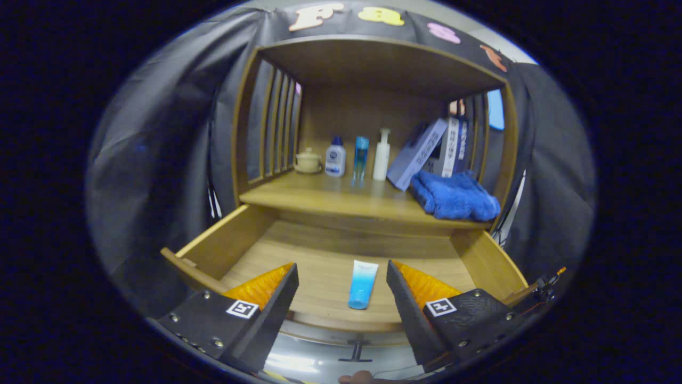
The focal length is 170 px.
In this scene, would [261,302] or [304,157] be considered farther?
[304,157]

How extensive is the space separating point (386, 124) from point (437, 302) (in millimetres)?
684

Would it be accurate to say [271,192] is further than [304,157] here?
No

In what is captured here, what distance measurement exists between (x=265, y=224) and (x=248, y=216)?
8.2 cm

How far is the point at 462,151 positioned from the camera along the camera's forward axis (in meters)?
0.44

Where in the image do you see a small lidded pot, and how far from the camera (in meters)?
(309, 160), 0.585 meters

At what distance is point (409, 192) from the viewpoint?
497mm

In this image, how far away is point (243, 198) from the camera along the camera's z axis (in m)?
0.33

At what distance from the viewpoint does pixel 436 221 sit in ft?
1.02

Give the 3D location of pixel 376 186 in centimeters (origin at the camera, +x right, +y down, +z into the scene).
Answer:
(9.9, -4.5, 53.5)

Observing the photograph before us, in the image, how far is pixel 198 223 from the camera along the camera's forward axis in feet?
2.00

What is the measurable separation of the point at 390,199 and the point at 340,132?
39.9cm

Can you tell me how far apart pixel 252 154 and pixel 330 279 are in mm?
702

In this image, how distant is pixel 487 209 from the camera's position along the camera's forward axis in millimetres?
272

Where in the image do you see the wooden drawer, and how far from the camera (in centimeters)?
(223,242), 25.6 centimeters

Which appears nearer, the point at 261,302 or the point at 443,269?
the point at 261,302

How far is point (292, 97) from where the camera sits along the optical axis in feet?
1.63

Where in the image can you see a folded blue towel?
(455, 196)

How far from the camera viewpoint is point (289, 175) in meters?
0.56

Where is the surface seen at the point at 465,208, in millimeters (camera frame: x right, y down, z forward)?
(238, 21, 286)
